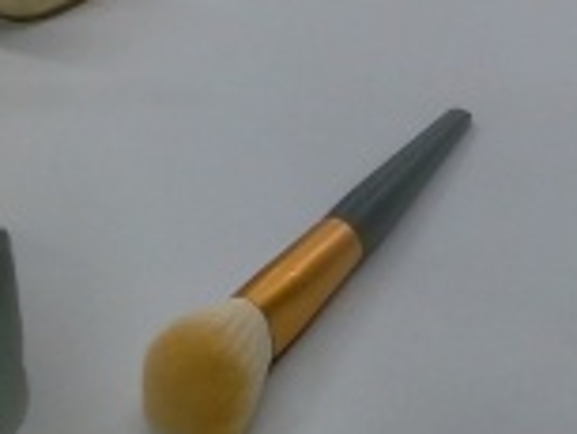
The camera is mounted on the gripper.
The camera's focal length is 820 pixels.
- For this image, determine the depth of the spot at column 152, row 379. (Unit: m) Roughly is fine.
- Roughly 0.20 m from the viewpoint.
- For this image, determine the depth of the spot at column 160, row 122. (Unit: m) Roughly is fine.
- Roughly 0.33 m from the viewpoint.
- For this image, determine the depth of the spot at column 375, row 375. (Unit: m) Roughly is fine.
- Roughly 0.21 m from the viewpoint.
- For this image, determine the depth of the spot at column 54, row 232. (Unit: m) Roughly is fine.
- Roughly 0.28 m from the viewpoint.
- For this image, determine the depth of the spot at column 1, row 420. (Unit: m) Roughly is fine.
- Roughly 0.09 m from the viewpoint.
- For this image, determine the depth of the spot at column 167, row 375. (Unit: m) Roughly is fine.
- Roughly 0.20 m from the viewpoint.
